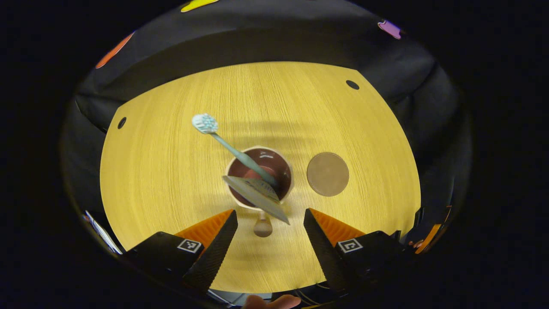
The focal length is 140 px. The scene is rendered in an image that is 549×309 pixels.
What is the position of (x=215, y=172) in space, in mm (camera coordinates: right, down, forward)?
(-121, 37, 267)

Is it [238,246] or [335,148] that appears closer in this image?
[238,246]

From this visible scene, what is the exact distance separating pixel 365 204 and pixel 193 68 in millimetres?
688

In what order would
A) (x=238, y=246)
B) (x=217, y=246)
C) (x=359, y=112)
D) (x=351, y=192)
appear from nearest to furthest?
(x=217, y=246) → (x=238, y=246) → (x=351, y=192) → (x=359, y=112)

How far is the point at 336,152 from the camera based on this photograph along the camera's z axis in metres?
0.298

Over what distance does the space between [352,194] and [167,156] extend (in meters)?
0.454

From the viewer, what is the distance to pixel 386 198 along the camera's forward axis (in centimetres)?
27.1

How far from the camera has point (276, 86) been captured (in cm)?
35.1

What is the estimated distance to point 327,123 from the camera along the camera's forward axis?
1.050 feet

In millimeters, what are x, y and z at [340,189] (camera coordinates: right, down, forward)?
(149, 82, 270)

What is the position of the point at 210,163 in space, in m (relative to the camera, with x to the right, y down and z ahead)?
(-0.134, 0.015, 0.272)

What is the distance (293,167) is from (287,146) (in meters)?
0.054

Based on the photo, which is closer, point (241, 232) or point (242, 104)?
point (241, 232)

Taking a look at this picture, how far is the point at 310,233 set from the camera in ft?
0.394

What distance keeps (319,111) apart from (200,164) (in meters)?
0.326

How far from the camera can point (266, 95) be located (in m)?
0.339

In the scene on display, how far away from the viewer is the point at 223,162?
0.276 meters

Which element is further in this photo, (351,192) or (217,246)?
(351,192)

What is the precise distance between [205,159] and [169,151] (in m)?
0.111

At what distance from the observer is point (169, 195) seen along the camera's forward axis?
237 millimetres

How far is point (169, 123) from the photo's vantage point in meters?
0.293

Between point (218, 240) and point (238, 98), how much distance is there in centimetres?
36.1

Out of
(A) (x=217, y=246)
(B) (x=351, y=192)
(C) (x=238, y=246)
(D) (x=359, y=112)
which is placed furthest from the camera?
(D) (x=359, y=112)
